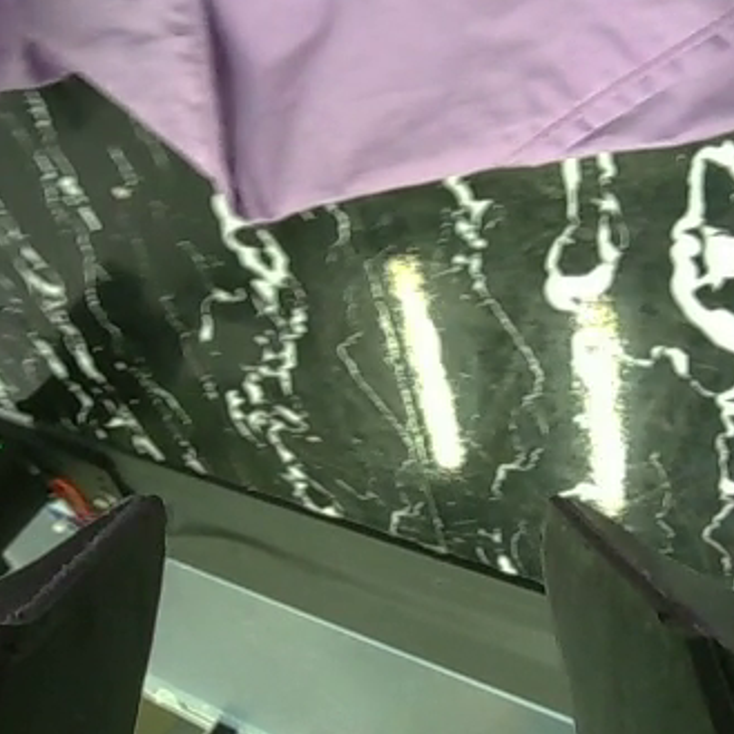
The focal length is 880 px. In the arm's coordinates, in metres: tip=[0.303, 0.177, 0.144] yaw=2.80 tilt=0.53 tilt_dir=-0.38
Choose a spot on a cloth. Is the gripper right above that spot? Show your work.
Cloth: at (335, 27)
Going straight down, the gripper lands at: (604, 152)
Offset right in the picture ≈ -0.077 m
Offset up in the picture ≈ 0.015 m
Picture right, in the arm's axes = (cos(yaw), sin(yaw)) = (cos(2.80), sin(2.80)) = (-0.942, 0.335)
Picture up, in the arm's axes = (-sin(yaw), cos(yaw)) = (-0.335, -0.942)
Move = offset right × picture right + offset up × picture up = -0.077 × (-0.942, 0.335) + 0.015 × (-0.335, -0.942) = (0.068, -0.040) m
Target = tip + move = (0.303, 0.177) + (0.068, -0.040) = (0.371, 0.137) m
Length of the move = √(0.068² + (-0.040)²) = 0.079 m
Lined up (within 0.02 m)? 0.079 ≥ 0.02, so no
